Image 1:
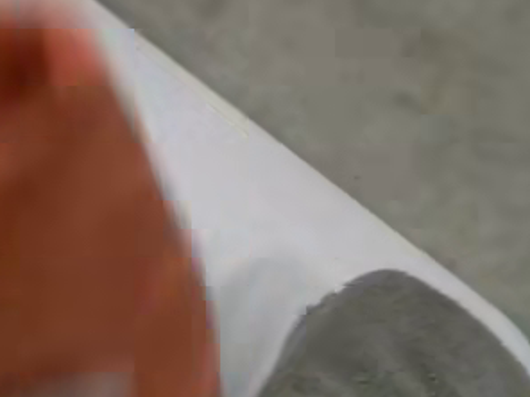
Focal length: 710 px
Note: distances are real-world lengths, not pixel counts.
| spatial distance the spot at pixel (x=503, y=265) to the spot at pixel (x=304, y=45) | 28cm |
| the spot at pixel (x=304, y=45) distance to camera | 66cm |
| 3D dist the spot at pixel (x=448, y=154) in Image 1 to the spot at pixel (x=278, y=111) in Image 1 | 17cm |
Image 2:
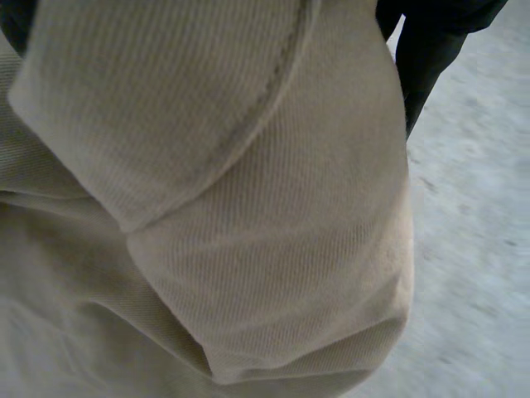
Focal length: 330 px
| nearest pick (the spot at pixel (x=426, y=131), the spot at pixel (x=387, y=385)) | the spot at pixel (x=387, y=385) |
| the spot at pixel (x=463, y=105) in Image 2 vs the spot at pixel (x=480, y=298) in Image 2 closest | the spot at pixel (x=480, y=298) in Image 2 |
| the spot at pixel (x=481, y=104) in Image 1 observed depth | 64cm |
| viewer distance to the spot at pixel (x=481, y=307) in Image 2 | 53cm |
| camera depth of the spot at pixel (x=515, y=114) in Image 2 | 72cm |
